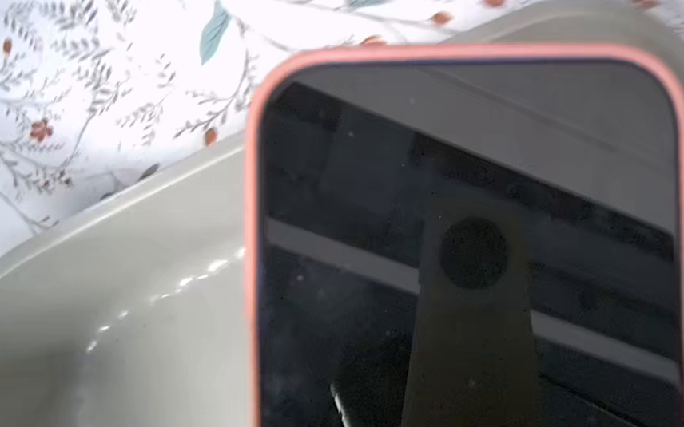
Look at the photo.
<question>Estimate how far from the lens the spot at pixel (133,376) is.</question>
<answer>About 0.304 m from the camera.</answer>
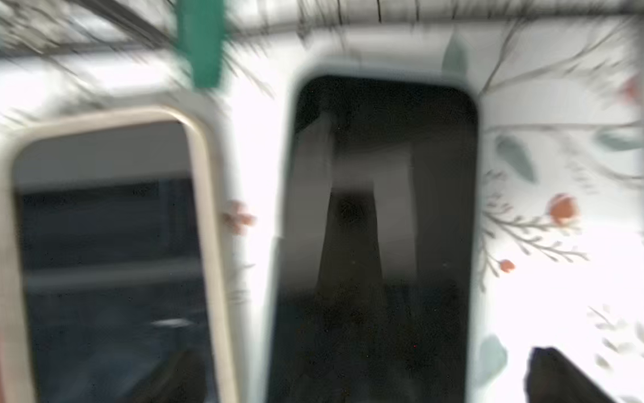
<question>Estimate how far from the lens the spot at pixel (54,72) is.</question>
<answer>About 0.153 m from the camera.</answer>
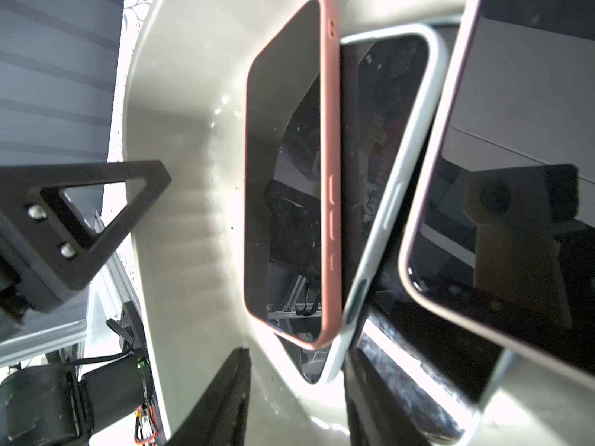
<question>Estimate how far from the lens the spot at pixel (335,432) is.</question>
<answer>About 0.145 m from the camera.</answer>
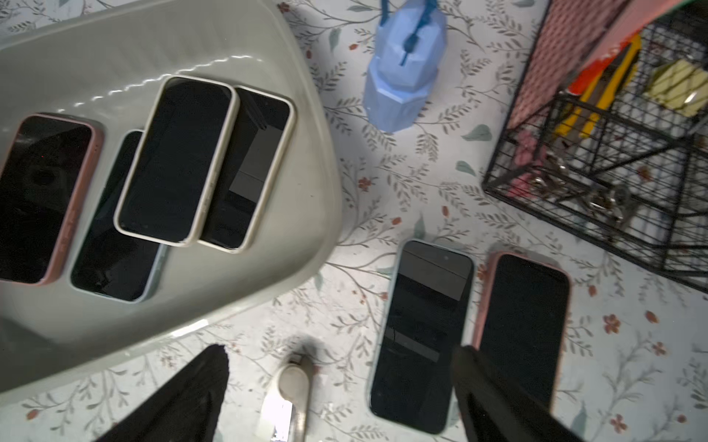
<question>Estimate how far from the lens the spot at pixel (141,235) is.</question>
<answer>About 0.227 m from the camera.</answer>
